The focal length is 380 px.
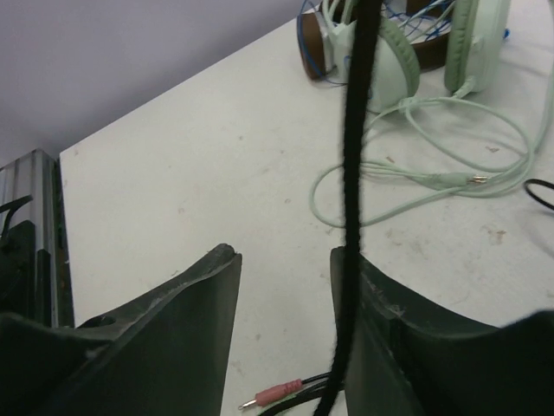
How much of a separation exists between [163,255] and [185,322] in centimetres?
32.7

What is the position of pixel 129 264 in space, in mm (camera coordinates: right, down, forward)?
(-154, 59, 399)

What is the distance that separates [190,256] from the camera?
1.243 ft

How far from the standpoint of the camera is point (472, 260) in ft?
0.919

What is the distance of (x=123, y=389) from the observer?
58 mm

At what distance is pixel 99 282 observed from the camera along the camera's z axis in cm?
39.8

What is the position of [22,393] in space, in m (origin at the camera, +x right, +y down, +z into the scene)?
(-0.025, 0.019, 0.038)

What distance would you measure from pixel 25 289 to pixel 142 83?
0.378 meters

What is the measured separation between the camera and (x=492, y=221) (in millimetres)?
294

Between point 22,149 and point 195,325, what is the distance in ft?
2.236

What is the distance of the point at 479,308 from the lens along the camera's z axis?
0.843ft

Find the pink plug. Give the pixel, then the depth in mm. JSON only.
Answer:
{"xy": [274, 397], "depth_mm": 264}

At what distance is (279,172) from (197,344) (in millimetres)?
332

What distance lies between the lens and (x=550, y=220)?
278 mm

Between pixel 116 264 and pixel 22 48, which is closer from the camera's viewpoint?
pixel 116 264

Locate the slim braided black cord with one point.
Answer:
(355, 156)

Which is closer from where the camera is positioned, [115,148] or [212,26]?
[115,148]

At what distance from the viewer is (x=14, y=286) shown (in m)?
0.417

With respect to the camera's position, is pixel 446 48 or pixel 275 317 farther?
pixel 446 48
